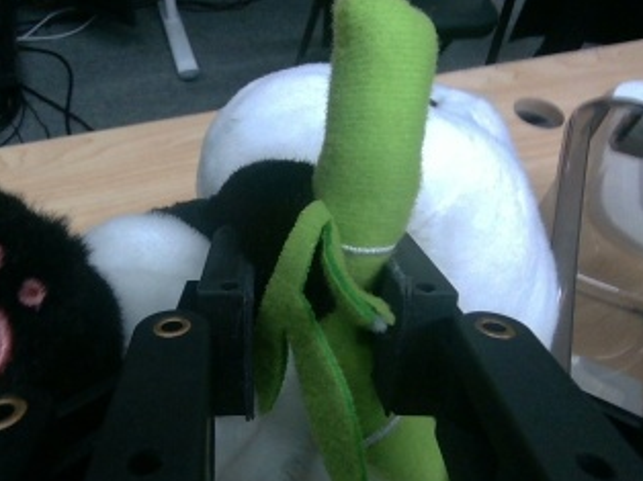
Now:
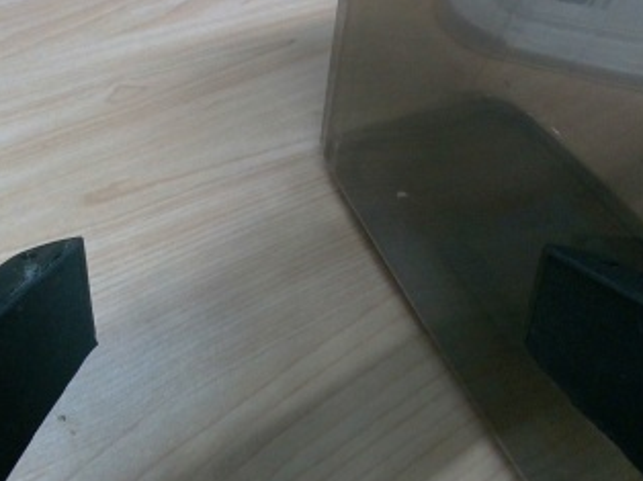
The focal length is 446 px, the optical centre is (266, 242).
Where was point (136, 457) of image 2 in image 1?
out of view
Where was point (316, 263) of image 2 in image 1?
hidden
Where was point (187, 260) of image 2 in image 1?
hidden
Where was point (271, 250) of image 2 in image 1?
hidden
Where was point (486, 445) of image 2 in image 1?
out of view
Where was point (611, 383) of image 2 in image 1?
on the gripper
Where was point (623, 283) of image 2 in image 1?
on the gripper
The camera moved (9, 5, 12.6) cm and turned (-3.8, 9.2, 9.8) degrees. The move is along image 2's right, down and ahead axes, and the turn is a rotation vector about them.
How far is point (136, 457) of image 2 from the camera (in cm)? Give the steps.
Match in image 1: out of view, so can't triangulate
Estimated depth ≈ 13.5 cm
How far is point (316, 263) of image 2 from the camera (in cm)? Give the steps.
Match in image 1: hidden, so can't triangulate
Estimated depth ≈ 17.6 cm
